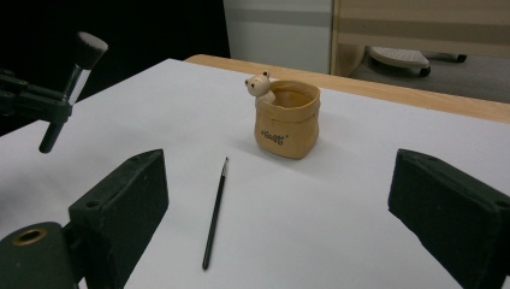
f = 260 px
In this gripper camera view, is the pot at (286,118) narrow enough to fit between fingers that open to 200 millimetres?
A) No
B) Yes
B) Yes
how far and which way, in camera directions (left/right, up/down, forward/back), is the pot at (286,118) from the thin brush at (214,211)?
A) 79 millimetres left, 100 millimetres up and 14 millimetres forward
B) 79 millimetres right, 100 millimetres up and 14 millimetres forward
C) 79 millimetres right, 100 millimetres down and 14 millimetres forward
D) 79 millimetres left, 100 millimetres down and 14 millimetres forward
B) 79 millimetres right, 100 millimetres up and 14 millimetres forward
